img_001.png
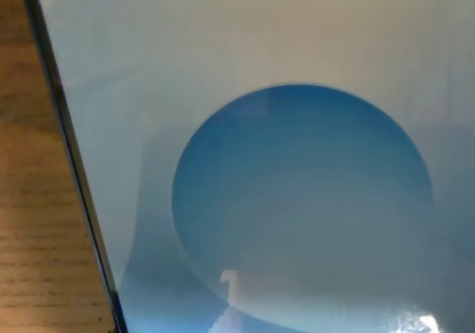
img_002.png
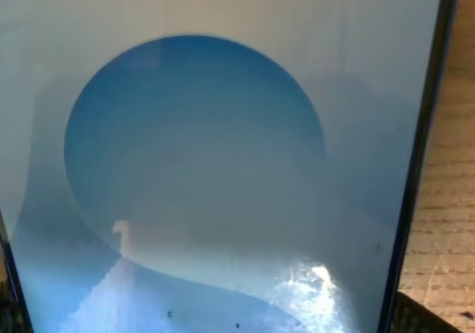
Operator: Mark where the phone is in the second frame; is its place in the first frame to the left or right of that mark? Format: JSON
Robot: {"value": "right"}
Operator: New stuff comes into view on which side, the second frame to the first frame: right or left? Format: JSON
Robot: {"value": "left"}
